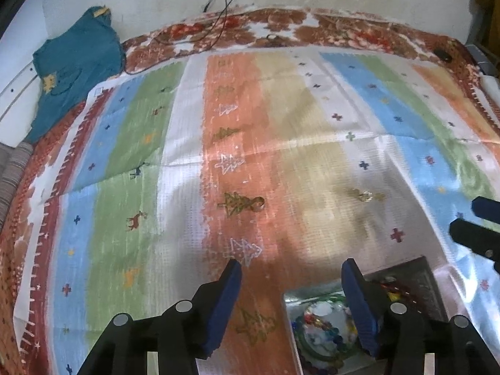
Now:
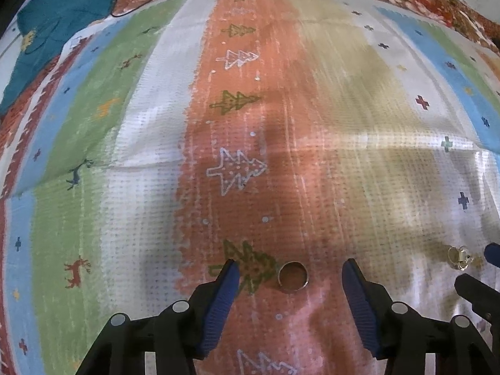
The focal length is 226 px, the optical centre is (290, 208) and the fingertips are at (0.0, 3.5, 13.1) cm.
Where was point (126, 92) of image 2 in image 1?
[161, 130]
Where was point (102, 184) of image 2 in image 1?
[158, 173]
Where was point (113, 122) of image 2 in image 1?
[157, 145]
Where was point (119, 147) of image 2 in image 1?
[165, 157]
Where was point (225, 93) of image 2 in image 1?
[220, 128]
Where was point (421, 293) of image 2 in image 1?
[334, 213]
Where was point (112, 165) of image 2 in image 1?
[162, 164]
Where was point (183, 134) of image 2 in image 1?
[201, 149]
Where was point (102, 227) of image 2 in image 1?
[158, 193]
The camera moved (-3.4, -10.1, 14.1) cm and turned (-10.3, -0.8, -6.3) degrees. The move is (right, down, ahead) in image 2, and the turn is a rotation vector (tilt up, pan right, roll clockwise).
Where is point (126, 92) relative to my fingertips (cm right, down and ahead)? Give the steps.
In image 1: (161, 130)
Lens distortion: too large to triangulate
Depth by eye ≈ 16.2 cm
Right of the camera ≈ -16.8 cm
Down from the camera ≈ -11.9 cm
From the fingertips = (right, down, depth) − fingertips = (-16.8, -11.9, 16.2) − (0.0, 3.5, 13.1) = (-16.8, -15.4, 3.1) cm
Is that point where the fingertips would close? no
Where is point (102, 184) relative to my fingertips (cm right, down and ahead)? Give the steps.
In image 1: (158, 173)
Lens distortion: too large to triangulate
Depth by eye ≈ 13.0 cm
Right of the camera ≈ -14.7 cm
Down from the camera ≈ -1.9 cm
From the fingertips = (right, down, depth) − fingertips = (-14.7, -1.9, 13.0) − (0.0, 3.5, 13.1) = (-14.7, -5.4, -0.1) cm
Is that point where the fingertips would close? no
